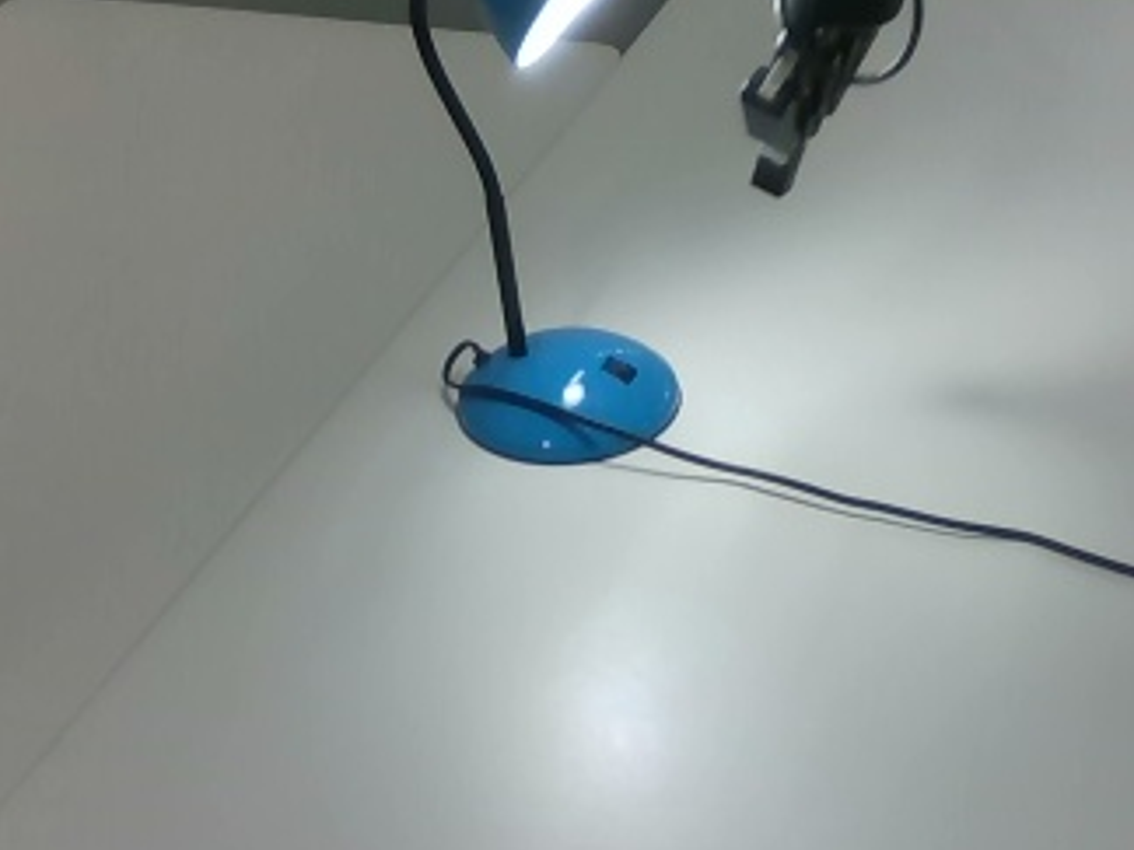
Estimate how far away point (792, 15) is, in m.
1.133
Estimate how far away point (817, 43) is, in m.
1.138
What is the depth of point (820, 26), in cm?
112.8
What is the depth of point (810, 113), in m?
1.185
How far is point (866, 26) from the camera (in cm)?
113.0
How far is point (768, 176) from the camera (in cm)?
122.8
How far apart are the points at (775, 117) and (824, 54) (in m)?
0.047
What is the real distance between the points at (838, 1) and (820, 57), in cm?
4.3
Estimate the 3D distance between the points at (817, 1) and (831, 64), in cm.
4.6
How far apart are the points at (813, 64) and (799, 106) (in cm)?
3.9
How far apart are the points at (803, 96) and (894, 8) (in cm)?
7.1
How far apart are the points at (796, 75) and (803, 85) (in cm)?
1.3
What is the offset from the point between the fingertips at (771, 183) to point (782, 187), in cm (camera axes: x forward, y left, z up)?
-1.2, -0.5, -0.4
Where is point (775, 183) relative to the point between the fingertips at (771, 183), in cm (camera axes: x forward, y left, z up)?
-1.9, 0.0, -0.3
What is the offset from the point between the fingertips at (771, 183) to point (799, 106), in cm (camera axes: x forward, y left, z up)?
-5.9, -1.0, 3.3
